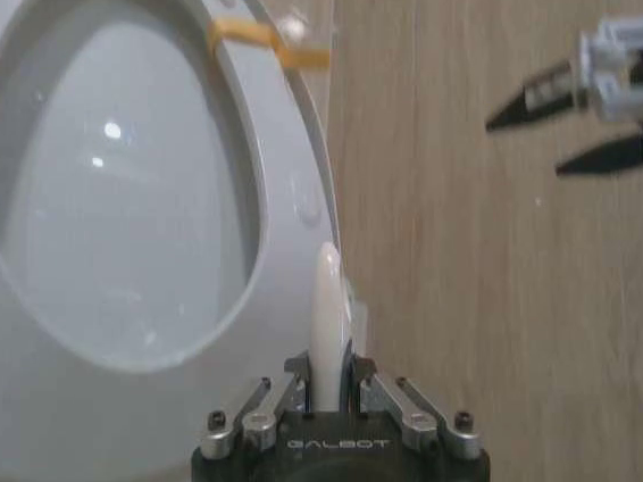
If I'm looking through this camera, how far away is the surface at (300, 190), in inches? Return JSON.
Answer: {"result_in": 14.6}
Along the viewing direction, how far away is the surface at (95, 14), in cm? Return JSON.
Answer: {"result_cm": 33.9}
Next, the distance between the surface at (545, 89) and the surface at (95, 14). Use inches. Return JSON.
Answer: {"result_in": 14.9}
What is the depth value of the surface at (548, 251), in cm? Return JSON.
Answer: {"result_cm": 50.5}
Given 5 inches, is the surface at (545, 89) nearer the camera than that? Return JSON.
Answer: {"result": false}
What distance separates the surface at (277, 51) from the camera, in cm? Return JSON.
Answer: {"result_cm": 43.5}
